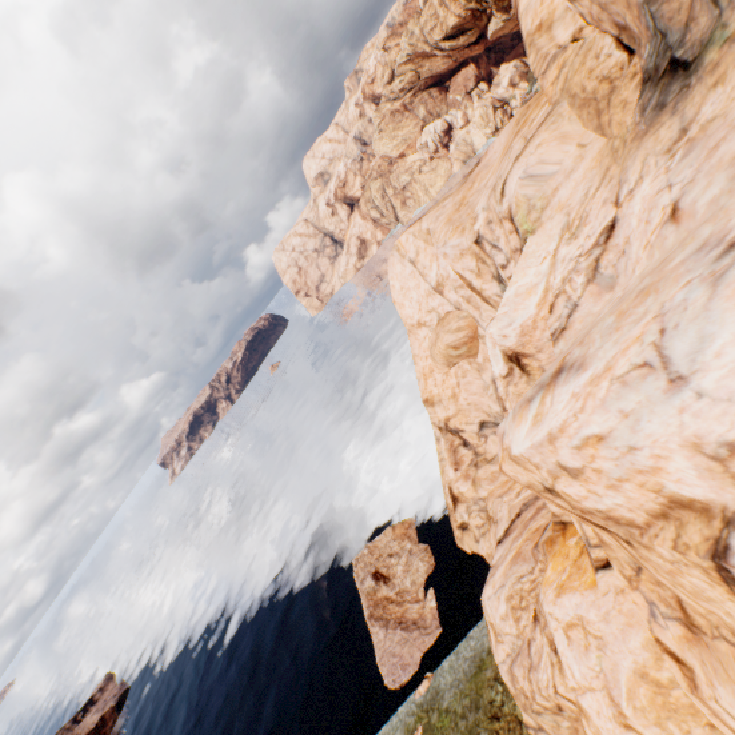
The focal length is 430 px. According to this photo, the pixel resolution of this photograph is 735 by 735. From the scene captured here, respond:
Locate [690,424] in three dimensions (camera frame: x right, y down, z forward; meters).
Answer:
(4.40, 0.78, 6.10)

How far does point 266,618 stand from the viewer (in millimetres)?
54352

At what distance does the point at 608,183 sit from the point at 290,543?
60.7m

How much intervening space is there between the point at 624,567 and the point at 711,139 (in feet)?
31.6

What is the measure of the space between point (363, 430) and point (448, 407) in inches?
1209

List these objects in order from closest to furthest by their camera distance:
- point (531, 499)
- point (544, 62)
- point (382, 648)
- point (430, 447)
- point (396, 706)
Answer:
point (544, 62), point (531, 499), point (396, 706), point (382, 648), point (430, 447)

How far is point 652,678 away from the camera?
44.6 feet

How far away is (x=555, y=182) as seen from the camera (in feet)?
55.2

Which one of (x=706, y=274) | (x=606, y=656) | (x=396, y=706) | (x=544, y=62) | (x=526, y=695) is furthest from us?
(x=396, y=706)

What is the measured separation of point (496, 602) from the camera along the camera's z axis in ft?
75.3

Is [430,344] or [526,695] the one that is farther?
[430,344]

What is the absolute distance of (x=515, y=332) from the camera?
1556 cm

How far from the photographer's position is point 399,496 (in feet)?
156

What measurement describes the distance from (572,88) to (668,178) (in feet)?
27.8

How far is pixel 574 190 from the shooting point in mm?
15714

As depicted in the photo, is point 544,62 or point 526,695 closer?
point 544,62

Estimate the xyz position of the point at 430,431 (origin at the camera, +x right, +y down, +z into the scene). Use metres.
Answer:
(7.29, 7.53, 50.81)

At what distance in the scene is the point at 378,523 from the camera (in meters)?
47.7

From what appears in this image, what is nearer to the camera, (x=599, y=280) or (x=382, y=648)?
(x=599, y=280)

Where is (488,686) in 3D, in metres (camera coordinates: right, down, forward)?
(7.10, 18.79, 25.71)

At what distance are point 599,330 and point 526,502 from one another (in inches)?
820

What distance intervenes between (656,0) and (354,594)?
46428mm

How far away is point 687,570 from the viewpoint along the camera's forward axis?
716 cm
